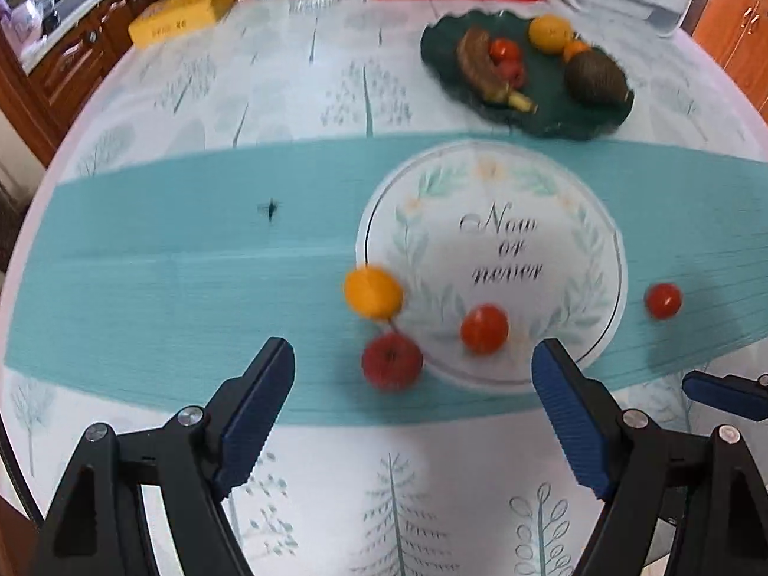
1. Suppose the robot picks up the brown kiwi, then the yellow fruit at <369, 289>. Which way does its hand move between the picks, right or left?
left
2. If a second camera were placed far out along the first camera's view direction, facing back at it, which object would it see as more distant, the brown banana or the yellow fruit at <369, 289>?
the yellow fruit
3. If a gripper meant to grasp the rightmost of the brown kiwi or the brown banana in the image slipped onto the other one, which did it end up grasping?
the brown banana
